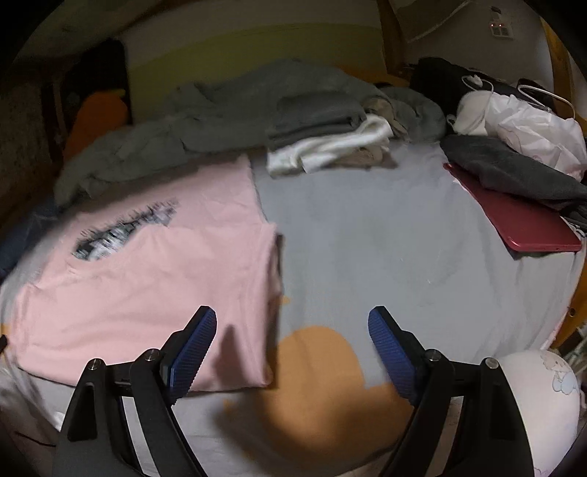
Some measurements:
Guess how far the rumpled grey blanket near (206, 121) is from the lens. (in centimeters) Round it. 55 cm
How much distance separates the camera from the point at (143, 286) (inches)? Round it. 7 in
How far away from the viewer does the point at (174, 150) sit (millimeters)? 563 mm
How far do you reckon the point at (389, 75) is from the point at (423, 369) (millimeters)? 1326 mm
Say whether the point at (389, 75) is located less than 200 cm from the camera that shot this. Yes
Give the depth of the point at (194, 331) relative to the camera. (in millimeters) 88 mm
